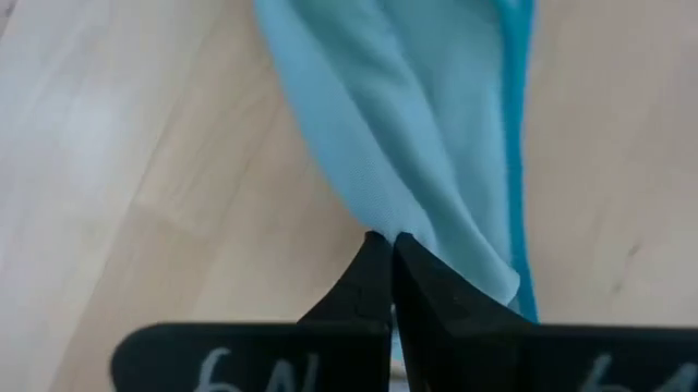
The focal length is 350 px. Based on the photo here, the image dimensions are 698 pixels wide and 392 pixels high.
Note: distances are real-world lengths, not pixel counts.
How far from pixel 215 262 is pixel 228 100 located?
0.247ft

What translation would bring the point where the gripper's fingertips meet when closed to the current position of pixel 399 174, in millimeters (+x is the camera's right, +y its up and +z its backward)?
(10, 27, -33)

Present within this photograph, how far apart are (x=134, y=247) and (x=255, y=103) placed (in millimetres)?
89

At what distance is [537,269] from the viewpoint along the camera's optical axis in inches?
5.91

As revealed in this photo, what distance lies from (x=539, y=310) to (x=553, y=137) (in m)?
0.074

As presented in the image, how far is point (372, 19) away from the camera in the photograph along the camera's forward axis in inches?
5.79

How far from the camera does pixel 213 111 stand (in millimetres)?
163

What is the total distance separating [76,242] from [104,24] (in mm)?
106

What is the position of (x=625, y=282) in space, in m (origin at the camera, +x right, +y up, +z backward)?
(0.116, -0.036, -0.147)

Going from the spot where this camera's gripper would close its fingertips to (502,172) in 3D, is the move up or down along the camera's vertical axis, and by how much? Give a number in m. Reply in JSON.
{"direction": "up", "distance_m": 0.029}

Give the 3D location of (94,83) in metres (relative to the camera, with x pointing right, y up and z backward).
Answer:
(-0.123, 0.055, -0.169)

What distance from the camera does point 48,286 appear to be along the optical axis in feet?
0.563

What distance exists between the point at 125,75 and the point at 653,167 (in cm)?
23.9

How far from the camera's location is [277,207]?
161 millimetres

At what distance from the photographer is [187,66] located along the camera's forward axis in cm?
16.4

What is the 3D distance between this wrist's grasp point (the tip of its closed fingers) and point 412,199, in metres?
0.038

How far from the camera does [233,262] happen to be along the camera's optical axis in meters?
0.163

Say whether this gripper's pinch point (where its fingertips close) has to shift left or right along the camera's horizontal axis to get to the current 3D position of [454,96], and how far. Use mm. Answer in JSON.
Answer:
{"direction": "right", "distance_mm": 33}

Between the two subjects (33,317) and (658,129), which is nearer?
(658,129)

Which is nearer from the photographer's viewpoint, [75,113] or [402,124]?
[402,124]

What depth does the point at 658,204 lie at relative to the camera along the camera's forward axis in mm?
146

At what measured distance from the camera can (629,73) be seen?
5.78 inches

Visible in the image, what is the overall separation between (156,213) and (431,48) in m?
0.145

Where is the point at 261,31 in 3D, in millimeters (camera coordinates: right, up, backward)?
(-40, 76, -161)
